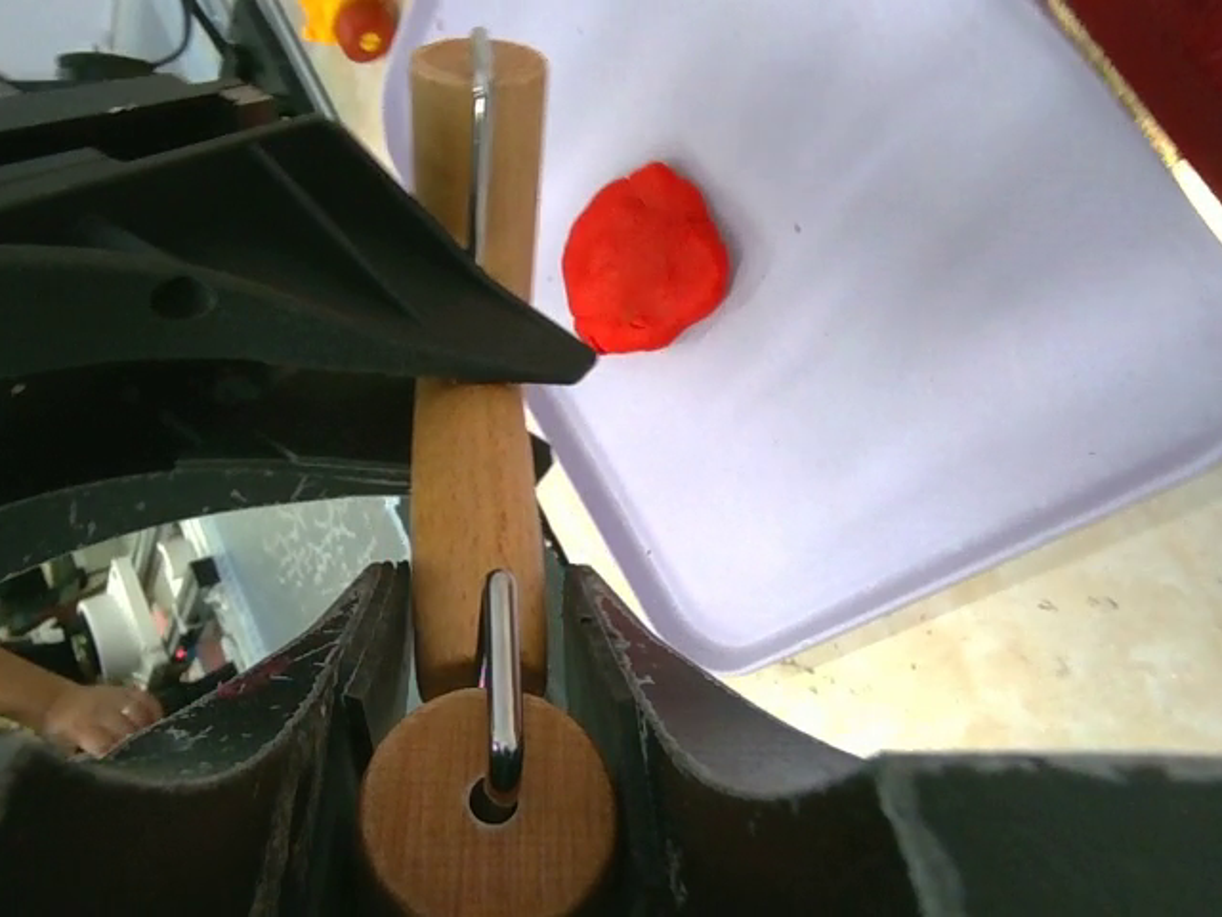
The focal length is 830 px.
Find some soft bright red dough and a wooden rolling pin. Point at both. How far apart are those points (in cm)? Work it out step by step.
Soft bright red dough: pixel (646, 253), depth ~ 28.5 cm
Wooden rolling pin: pixel (476, 858), depth ~ 8.4 cm
Difference in the image plane ~ 12.4 cm
Depth difference = 28.5 - 8.4 = 20.1 cm
Distance = sqrt(difference in the image plane**2 + depth difference**2) = sqrt(12.4**2 + 20.1**2) = 23.6 cm
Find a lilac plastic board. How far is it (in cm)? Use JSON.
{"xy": [993, 348], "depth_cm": 21.5}
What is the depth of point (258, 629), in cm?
76.7
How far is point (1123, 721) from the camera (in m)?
0.214
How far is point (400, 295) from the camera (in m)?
0.158
